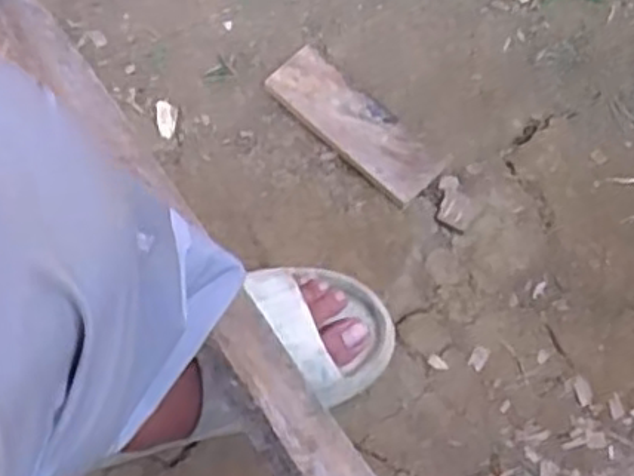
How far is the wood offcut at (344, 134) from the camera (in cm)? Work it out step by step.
Edge pixels: (282, 64), (427, 189)
True span ≈ 17.3 cm
Span in the image = √((427 - 282)² + (189 - 64)²) = 191 px
Focal length ≈ 860 px
Depth = focal length × true span / span in the image = 860 × 17.3 / 191 = 77.9 cm
